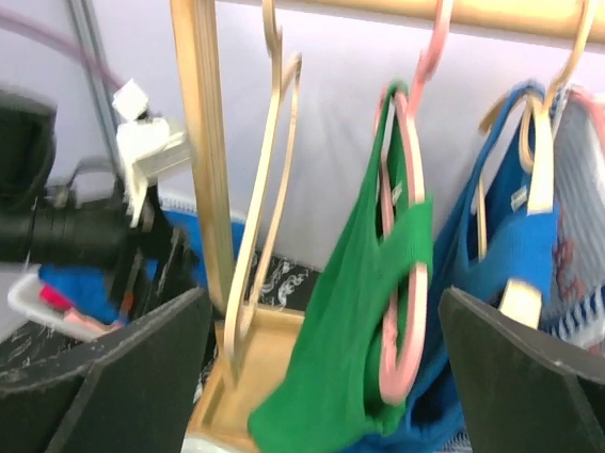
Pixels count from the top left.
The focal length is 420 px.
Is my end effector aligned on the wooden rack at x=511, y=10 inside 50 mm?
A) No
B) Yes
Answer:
A)
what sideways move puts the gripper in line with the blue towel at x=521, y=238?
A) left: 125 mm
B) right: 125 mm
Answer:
B)
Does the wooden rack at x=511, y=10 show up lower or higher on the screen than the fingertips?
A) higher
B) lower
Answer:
A)
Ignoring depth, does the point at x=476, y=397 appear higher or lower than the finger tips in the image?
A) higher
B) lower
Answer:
B)
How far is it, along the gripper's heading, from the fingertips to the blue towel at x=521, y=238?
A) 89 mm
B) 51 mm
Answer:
A)
